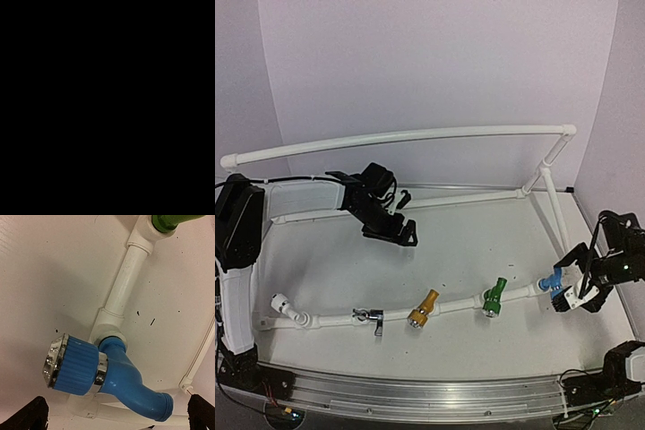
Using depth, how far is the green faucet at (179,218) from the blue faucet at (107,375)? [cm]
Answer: 14.2
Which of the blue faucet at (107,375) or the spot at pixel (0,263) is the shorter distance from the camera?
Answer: blue faucet at (107,375)
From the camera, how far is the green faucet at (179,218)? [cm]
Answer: 11.7
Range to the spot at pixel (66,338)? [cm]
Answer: 9.8
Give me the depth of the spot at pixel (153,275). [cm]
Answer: 24.5
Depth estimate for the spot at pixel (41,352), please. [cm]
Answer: 19.3
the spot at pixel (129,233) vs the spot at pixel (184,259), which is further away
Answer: spot at pixel (184,259)
